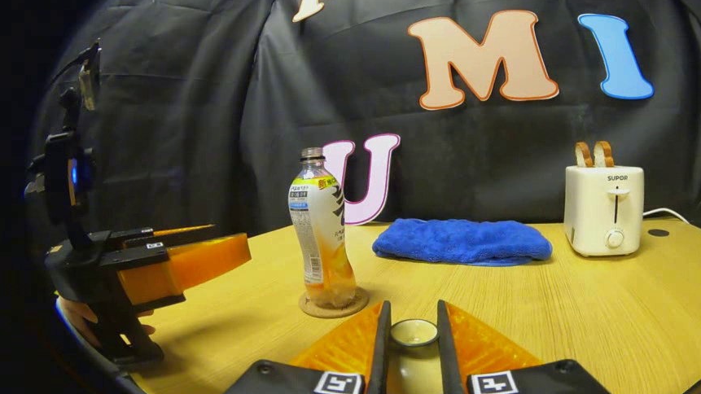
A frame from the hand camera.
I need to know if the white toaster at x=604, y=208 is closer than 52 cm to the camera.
Yes
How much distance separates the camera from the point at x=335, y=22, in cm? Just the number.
80.2
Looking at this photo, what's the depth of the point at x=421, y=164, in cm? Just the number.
70.4
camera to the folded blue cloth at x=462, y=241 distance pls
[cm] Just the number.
43.3
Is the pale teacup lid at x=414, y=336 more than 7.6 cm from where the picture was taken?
Yes
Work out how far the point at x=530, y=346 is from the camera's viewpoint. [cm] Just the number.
15.9
